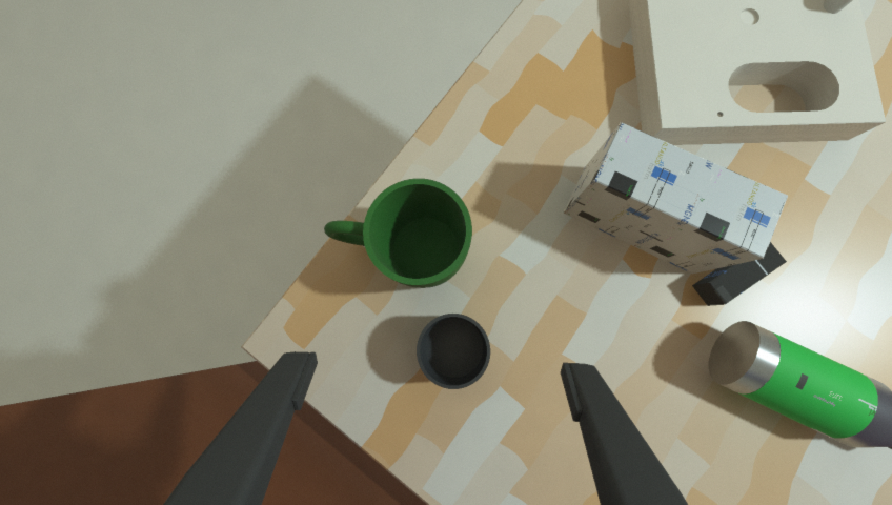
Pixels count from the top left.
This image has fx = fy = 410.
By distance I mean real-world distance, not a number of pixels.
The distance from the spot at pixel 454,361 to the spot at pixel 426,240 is 10.7 centimeters.
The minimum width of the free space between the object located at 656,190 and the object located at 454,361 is 12.6 centimeters.
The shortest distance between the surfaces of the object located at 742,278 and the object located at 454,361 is 18.5 centimeters.
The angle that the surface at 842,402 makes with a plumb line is 79 degrees.
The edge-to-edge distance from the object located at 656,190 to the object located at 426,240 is 8.9 centimeters.
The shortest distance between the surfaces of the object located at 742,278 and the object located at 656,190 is 0.8 centimeters.
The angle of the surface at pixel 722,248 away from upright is 0 degrees.
